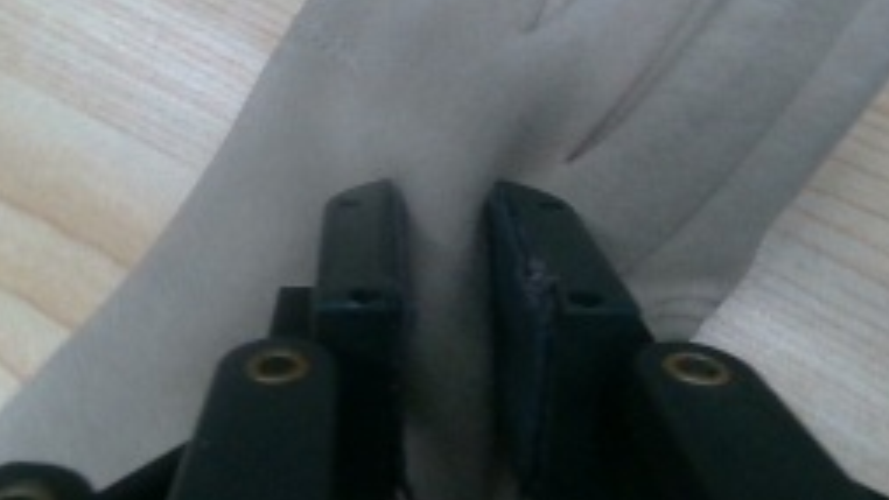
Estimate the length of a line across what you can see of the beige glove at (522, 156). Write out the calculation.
True span ≈ 7.1 cm
Opposite edges: (295, 24), (736, 281)
Apparent span = √((736 - 295)² + (281 - 24)²) = 510 px
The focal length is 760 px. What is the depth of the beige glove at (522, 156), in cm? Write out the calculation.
Depth = focal length × true span / apparent span = 760 × 7.1 / 510 = 10.6 cm
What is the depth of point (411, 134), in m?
0.099
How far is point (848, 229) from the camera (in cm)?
12.1
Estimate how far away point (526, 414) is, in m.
0.076
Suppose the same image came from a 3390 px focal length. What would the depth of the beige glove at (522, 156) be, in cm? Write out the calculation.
Depth = focal length × true span / apparent span = 3390 × 7.1 / 510 = 47.2 cm
